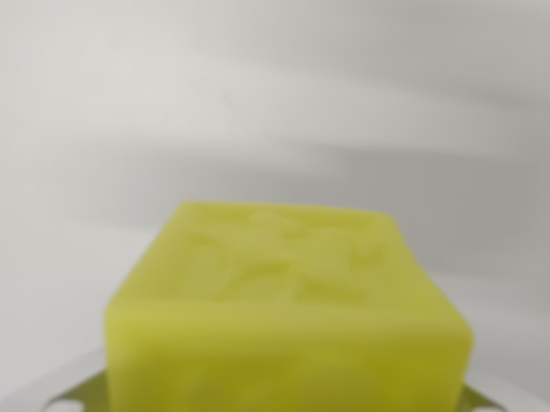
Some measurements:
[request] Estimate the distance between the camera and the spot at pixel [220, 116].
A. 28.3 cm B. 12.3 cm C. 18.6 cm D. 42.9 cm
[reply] C
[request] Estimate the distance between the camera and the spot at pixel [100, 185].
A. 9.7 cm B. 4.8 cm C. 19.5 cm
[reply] C
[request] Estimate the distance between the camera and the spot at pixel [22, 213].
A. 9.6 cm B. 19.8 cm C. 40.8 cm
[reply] B
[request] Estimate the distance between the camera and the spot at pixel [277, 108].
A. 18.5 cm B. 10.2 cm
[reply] A
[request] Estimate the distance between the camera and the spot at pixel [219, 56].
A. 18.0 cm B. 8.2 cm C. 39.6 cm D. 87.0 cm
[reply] A
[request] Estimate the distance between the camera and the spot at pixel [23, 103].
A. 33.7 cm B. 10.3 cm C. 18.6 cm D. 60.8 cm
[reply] C
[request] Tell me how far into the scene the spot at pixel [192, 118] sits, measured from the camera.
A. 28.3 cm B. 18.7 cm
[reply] B
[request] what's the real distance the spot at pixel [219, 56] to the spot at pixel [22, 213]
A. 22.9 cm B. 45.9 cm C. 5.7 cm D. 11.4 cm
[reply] D
